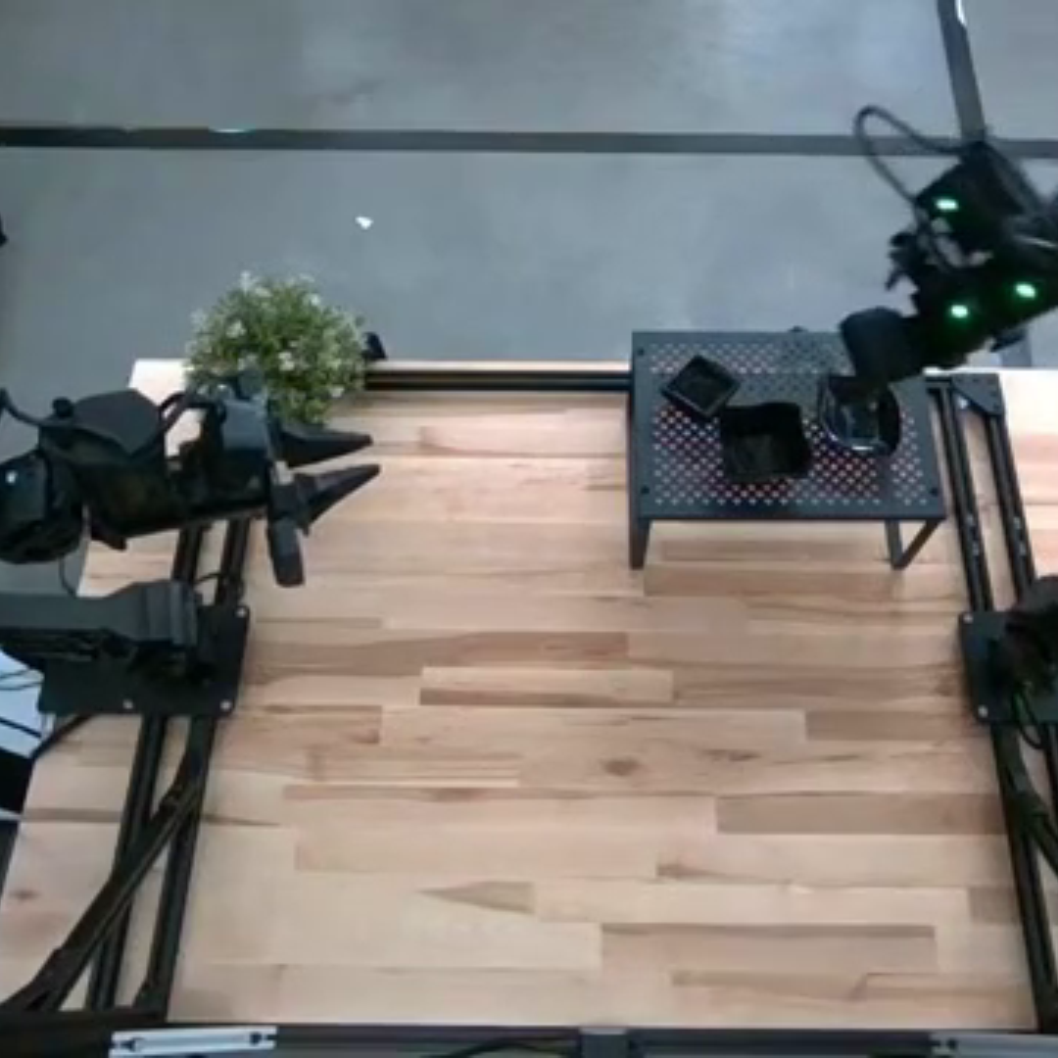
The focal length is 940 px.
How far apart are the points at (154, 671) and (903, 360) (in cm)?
76.1
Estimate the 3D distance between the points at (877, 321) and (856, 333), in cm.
2.0
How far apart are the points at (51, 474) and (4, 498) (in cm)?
3.4
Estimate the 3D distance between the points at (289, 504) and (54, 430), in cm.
16.5
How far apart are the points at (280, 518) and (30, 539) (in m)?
0.17
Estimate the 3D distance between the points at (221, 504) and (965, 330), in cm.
59.0
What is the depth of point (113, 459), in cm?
61.8
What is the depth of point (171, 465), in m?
0.70
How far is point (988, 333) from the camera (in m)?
0.72
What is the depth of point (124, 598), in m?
0.91
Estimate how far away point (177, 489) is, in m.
0.70
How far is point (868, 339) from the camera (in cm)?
73.2
